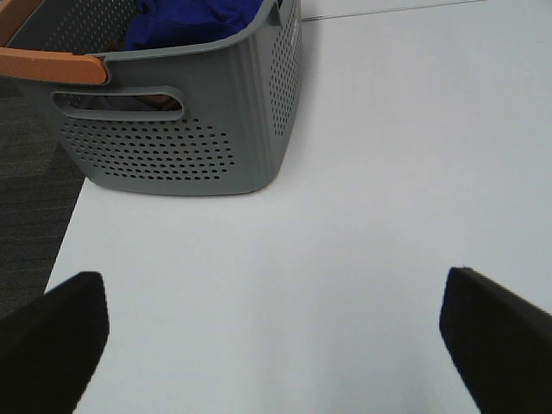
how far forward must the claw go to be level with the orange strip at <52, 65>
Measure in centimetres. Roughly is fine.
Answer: 25 centimetres
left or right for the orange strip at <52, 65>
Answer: left
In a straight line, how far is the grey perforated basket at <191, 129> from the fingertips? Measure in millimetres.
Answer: 290 millimetres
